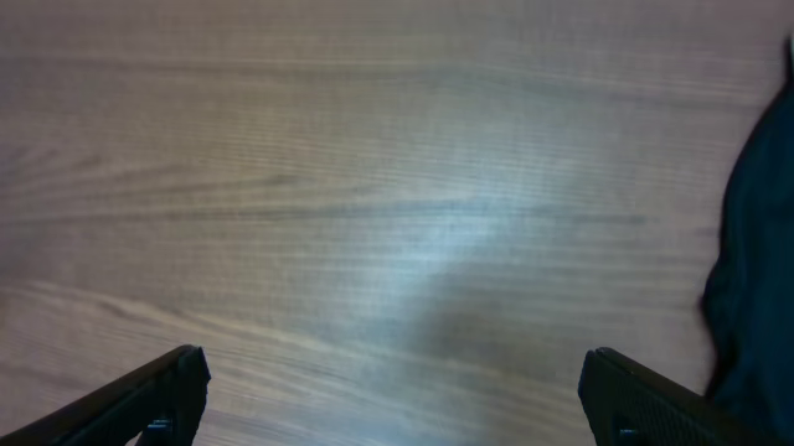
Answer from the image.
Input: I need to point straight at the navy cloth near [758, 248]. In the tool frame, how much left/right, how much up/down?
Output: right by 23.1 cm, then down by 5.0 cm
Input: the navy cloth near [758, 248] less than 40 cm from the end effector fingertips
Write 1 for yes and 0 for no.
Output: 1
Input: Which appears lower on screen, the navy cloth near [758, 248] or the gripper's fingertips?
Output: the gripper's fingertips
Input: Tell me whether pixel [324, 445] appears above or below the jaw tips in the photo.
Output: below
